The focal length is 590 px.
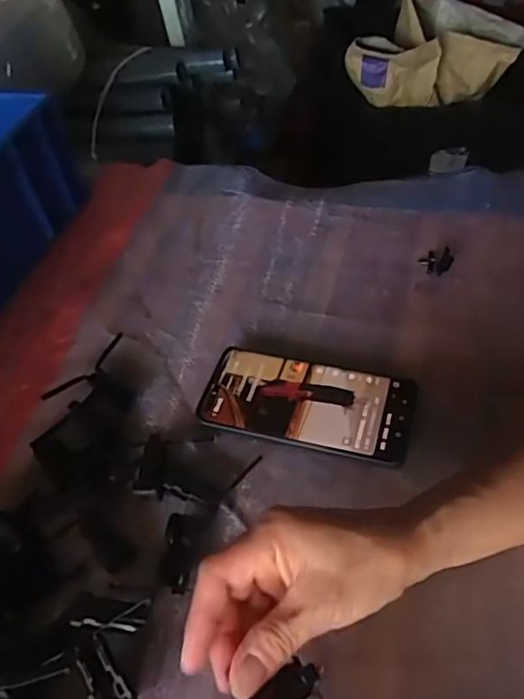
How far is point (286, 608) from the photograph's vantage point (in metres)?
0.292

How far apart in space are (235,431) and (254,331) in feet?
0.361

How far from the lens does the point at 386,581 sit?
0.290m

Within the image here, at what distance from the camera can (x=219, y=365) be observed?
0.500 m

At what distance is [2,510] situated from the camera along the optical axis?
1.434ft

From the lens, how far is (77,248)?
646 mm

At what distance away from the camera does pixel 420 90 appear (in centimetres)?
115.7

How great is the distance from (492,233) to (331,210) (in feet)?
0.569

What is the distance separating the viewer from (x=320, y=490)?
431mm

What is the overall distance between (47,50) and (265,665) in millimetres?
877

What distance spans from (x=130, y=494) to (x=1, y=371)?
196mm

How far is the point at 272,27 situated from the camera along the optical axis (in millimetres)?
1208

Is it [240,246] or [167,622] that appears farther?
[240,246]

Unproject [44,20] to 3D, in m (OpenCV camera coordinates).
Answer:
(-0.307, -0.467, 0.850)

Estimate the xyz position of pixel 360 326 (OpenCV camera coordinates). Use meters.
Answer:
(0.088, -0.021, 0.520)

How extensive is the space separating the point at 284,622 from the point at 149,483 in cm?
18.2

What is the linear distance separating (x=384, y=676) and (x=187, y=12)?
1.021m

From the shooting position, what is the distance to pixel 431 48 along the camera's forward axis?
42.63 inches

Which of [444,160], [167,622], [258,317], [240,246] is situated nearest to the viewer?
[167,622]

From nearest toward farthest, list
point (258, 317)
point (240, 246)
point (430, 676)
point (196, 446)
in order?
point (430, 676) < point (196, 446) < point (258, 317) < point (240, 246)

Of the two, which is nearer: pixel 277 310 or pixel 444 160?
pixel 277 310

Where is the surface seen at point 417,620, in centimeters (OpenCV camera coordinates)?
(9.5, 16.4, 36.1)

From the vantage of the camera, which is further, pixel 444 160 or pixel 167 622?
pixel 444 160
